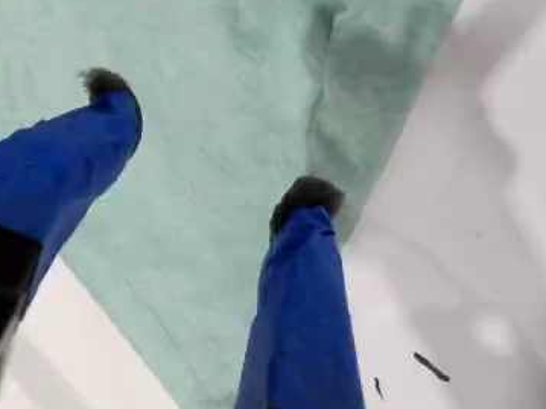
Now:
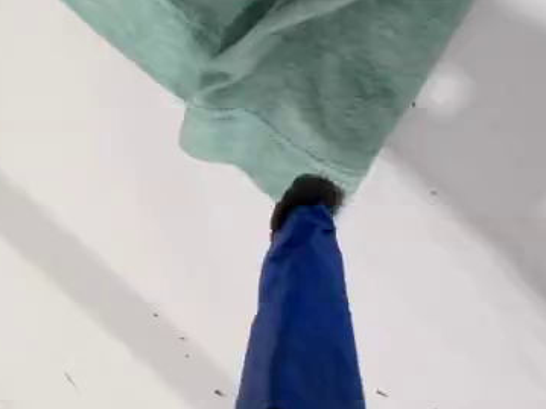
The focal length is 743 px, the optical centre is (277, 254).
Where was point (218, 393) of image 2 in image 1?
out of view
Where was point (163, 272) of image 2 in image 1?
[85, 330]
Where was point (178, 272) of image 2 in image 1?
[94, 328]
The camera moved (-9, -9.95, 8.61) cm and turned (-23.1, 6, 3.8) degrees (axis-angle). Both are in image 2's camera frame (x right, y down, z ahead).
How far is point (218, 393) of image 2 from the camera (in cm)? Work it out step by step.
Same point in image 1: out of view, so can't triangulate
Depth by eye ≈ 26.4 cm
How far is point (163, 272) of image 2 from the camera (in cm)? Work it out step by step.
Same point in image 1: (85, 330)
Lens distortion: small
Corrected for the turn = (85, 330) rotated by (23.1, -6, -3.8) degrees = (-15, 37)
Parallax in y = 37 - 272 = -235 px
Pixels from centre = 37 - 254 = -217 px
Depth = (focal length · move down - pixels from centre · move ahead) / parallax = (743 · (-9.95) - (-217) · 8.61) / (-235) = (-7392.85 - (-1868.37)) / (-235) = -5524.48 / (-235) = 23.5 cm
